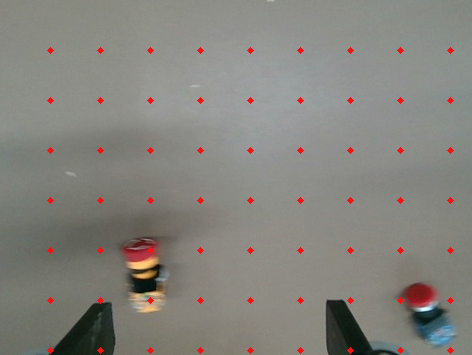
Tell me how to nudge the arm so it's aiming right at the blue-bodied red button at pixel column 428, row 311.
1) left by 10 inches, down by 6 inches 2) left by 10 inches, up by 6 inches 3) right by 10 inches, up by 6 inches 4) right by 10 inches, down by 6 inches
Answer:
4) right by 10 inches, down by 6 inches
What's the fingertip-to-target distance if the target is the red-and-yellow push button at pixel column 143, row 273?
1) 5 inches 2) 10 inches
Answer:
2) 10 inches
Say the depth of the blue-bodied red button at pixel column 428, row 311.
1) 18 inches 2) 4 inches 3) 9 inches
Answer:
1) 18 inches
